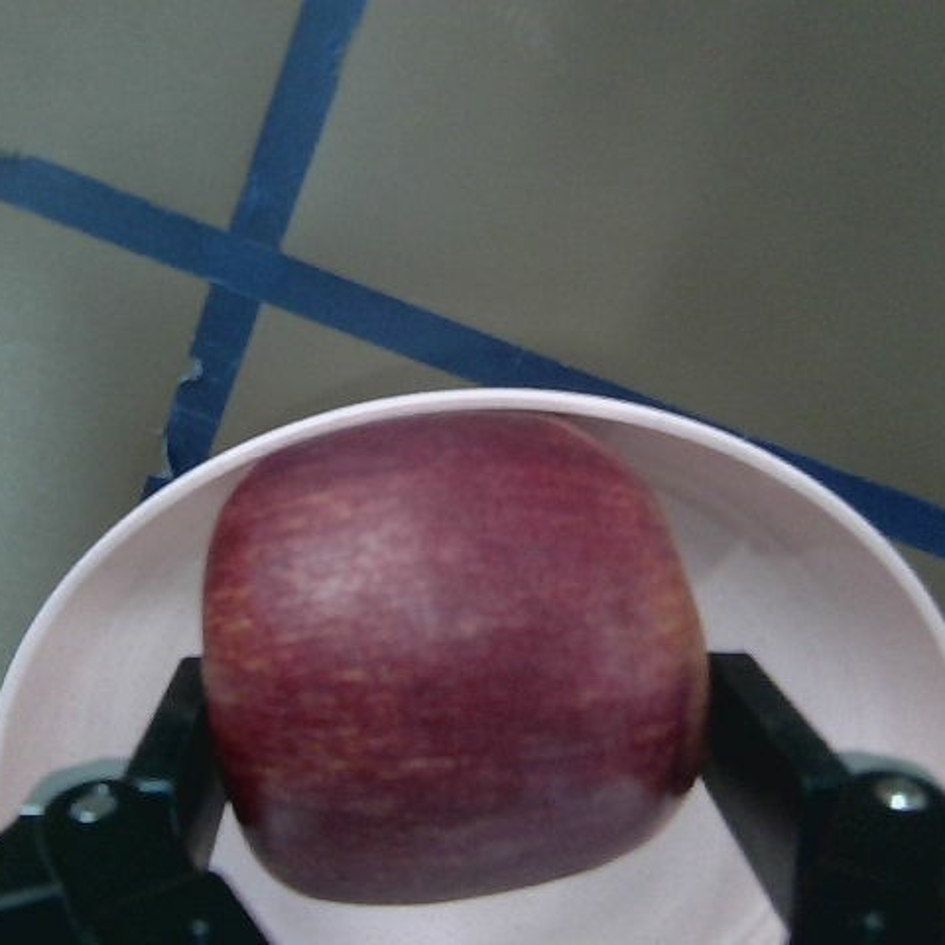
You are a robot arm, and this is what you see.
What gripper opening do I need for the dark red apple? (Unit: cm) 6.6 centimetres
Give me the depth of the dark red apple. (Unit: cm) 11.2 centimetres
